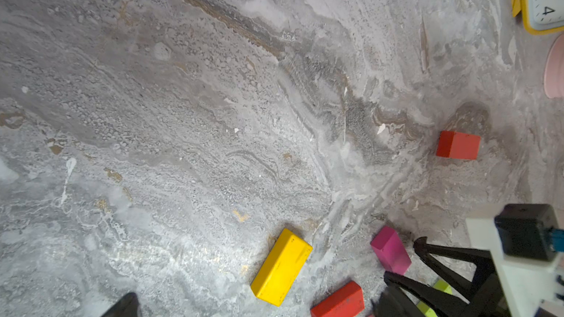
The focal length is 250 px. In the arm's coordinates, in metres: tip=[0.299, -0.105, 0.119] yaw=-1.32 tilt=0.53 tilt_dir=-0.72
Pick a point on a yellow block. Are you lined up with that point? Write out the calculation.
Yellow block: pixel (271, 284)
Going straight down, the gripper lands at: (200, 207)
Error right in the image ~ 0.055 m
Error up in the image ~ -0.071 m
Image right, in the arm's axes = (cos(yaw), sin(yaw)) = (cos(-1.32), sin(-1.32)) = (0.248, -0.969)
Image up, in the arm's axes = (-sin(yaw), cos(yaw)) = (0.969, 0.248)
Move = error right * image right + error up * image up = 0.055 * (0.248, -0.969) + (-0.071) * (0.969, 0.248) = (-0.055, -0.071) m
New position = tip + move = (0.299, -0.105) + (-0.055, -0.071) = (0.244, -0.176) m
Distance to move = sqrt((-0.055)**2 + (-0.071)**2) = 0.090 m
Lined up (within 0.02 m)? 0.090 >= 0.02, so no
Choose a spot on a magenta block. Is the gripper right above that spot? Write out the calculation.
Magenta block: pixel (386, 244)
Going straight down, the gripper lands at: (200, 207)
Error right in the image ~ 0.195 m
Error up in the image ~ -0.068 m
Image right, in the arm's axes = (cos(yaw), sin(yaw)) = (cos(-1.32), sin(-1.32)) = (0.248, -0.969)
Image up, in the arm's axes = (-sin(yaw), cos(yaw)) = (0.969, 0.248)
Move = error right * image right + error up * image up = 0.195 * (0.248, -0.969) + (-0.068) * (0.969, 0.248) = (-0.018, -0.206) m
New position = tip + move = (0.299, -0.105) + (-0.018, -0.206) = (0.281, -0.311) m
Distance to move = sqrt((-0.018)**2 + (-0.206)**2) = 0.207 m
Lined up (within 0.02 m)? 0.207 >= 0.02, so no
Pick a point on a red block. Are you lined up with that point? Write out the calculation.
Red block: pixel (342, 305)
Going straight down, the gripper lands at: (200, 207)
Error right in the image ~ 0.140 m
Error up in the image ~ -0.122 m
Image right, in the arm's axes = (cos(yaw), sin(yaw)) = (cos(-1.32), sin(-1.32)) = (0.248, -0.969)
Image up, in the arm's axes = (-sin(yaw), cos(yaw)) = (0.969, 0.248)
Move = error right * image right + error up * image up = 0.140 * (0.248, -0.969) + (-0.122) * (0.969, 0.248) = (-0.083, -0.166) m
New position = tip + move = (0.299, -0.105) + (-0.083, -0.166) = (0.216, -0.271) m
Distance to move = sqrt((-0.083)**2 + (-0.166)**2) = 0.186 m
Lined up (within 0.02 m)? 0.186 >= 0.02, so no
